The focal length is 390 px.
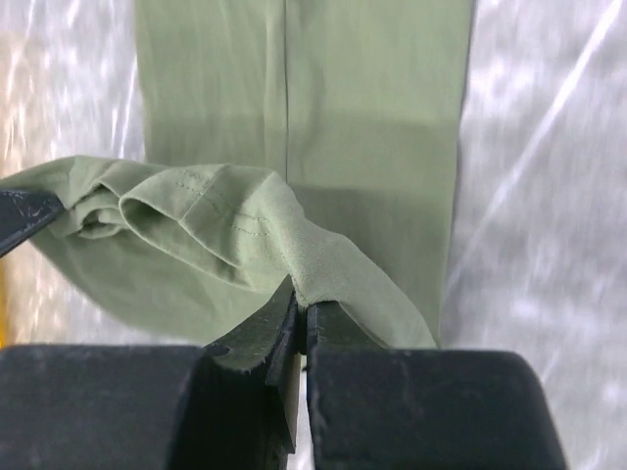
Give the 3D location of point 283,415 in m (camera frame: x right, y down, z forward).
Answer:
(-0.007, 0.034, 0.071)

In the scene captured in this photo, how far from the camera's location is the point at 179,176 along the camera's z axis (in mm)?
169

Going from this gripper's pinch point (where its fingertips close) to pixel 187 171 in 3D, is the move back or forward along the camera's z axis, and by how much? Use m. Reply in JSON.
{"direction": "forward", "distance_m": 0.021}

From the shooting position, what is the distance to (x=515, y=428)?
0.03 m

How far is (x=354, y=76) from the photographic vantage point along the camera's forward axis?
9.82 inches

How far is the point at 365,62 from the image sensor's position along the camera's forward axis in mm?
246

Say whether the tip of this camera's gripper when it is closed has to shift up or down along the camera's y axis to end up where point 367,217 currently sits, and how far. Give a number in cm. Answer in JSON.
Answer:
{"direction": "up", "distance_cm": 2.9}

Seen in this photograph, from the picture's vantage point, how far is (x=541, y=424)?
0.099 ft

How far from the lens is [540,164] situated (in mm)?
222

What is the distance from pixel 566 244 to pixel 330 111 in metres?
0.17

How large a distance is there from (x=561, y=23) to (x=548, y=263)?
135mm

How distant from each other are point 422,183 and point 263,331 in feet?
0.60

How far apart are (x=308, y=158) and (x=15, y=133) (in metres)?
0.30

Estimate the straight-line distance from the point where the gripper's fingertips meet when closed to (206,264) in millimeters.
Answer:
68

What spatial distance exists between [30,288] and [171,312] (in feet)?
0.77

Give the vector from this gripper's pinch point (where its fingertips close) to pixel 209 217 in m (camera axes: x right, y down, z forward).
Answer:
(-0.044, -0.025, 0.019)

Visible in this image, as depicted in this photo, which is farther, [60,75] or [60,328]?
[60,328]

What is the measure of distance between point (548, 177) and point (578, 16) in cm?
8.7

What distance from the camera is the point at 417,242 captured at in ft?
0.83

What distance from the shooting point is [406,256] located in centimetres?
25.6

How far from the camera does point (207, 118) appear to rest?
11.46 inches

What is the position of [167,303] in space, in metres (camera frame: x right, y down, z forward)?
(-0.105, 0.048, 0.261)

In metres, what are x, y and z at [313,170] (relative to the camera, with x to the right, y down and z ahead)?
(-0.005, -0.043, 0.269)

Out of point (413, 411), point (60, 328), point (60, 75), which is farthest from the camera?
point (60, 328)

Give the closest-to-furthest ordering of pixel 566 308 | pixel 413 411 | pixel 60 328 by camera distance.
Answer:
pixel 413 411
pixel 566 308
pixel 60 328

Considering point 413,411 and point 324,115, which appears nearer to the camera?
point 413,411

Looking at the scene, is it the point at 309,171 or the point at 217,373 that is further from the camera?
the point at 309,171
